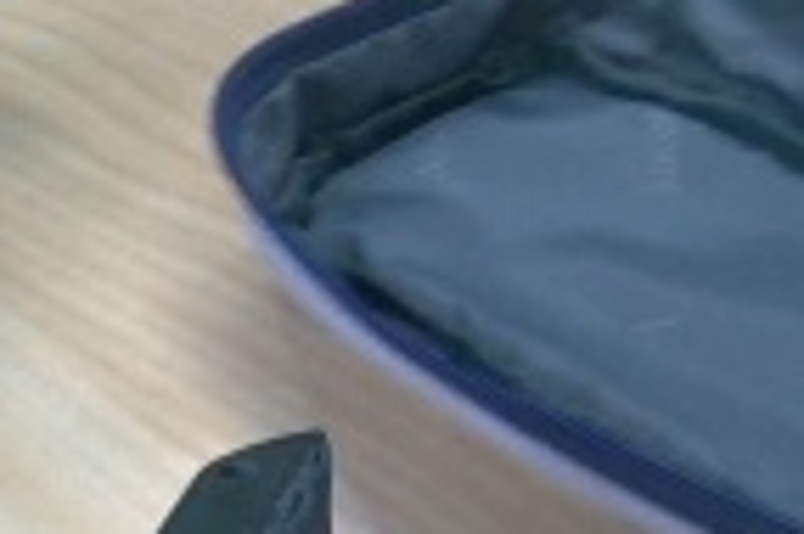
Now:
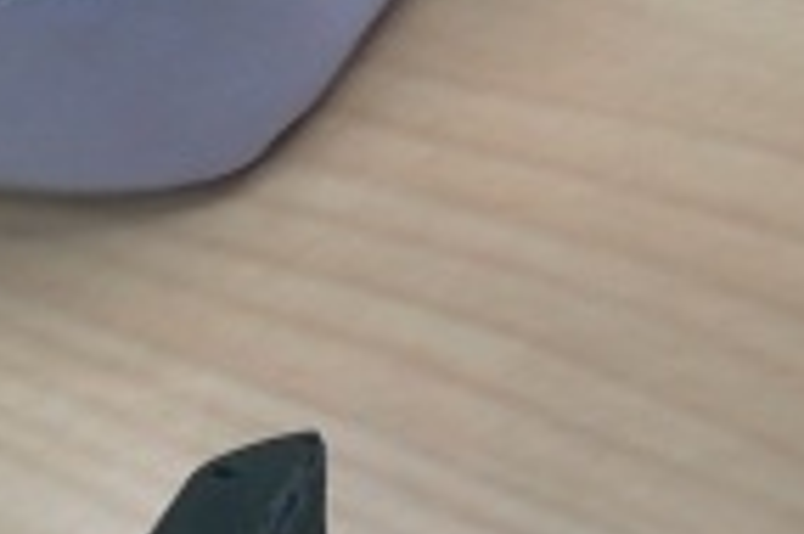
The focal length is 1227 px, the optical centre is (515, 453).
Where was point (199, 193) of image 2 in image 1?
out of view
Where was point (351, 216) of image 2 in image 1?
out of view
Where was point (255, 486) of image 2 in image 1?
on the gripper
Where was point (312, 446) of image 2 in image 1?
on the gripper
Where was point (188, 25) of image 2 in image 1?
out of view
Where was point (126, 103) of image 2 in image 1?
out of view
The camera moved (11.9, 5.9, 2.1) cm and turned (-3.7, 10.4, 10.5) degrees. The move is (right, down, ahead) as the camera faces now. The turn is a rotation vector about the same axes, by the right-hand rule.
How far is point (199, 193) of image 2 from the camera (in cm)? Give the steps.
Match in image 1: out of view, so can't triangulate
Depth ≈ 16.3 cm
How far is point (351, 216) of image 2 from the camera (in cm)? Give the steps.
Match in image 1: out of view, so can't triangulate
Depth ≈ 15.8 cm
